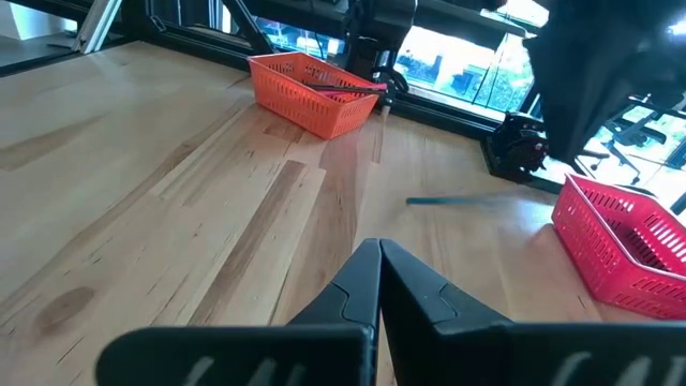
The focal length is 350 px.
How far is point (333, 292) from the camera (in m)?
0.070
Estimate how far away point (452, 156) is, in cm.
49.1
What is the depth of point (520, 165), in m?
0.472
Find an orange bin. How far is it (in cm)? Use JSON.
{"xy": [329, 114], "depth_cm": 41.2}
